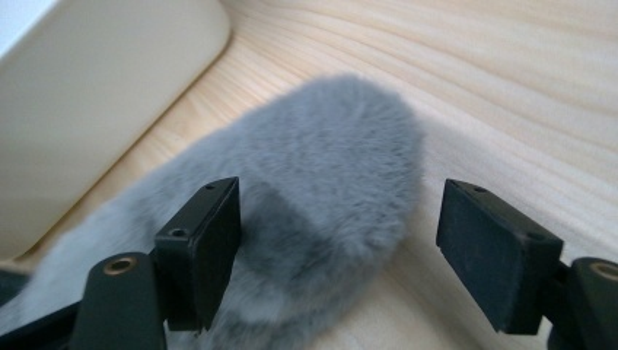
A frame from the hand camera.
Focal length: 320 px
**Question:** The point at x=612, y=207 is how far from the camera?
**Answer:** 4.5 in

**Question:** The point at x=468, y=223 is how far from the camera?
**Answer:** 3.3 in

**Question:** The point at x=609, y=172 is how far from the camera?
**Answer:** 4.7 in

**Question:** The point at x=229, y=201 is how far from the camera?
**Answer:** 3.7 in

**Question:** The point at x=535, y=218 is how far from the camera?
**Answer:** 4.9 in

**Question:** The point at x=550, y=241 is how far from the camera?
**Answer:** 2.5 in

